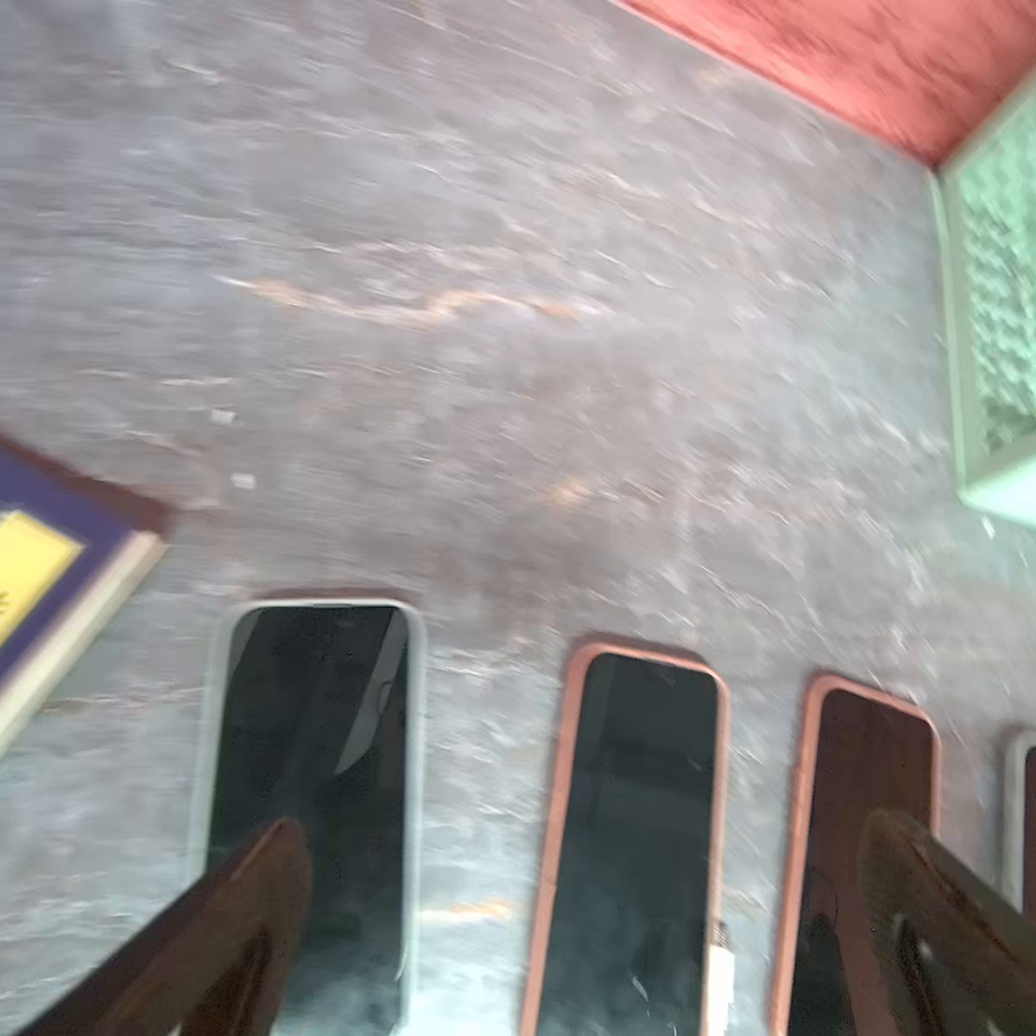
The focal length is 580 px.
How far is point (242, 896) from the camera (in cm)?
7.8
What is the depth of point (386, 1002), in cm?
20.5
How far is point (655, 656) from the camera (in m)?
0.272
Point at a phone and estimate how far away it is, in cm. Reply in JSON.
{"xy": [627, 965], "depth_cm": 23.0}
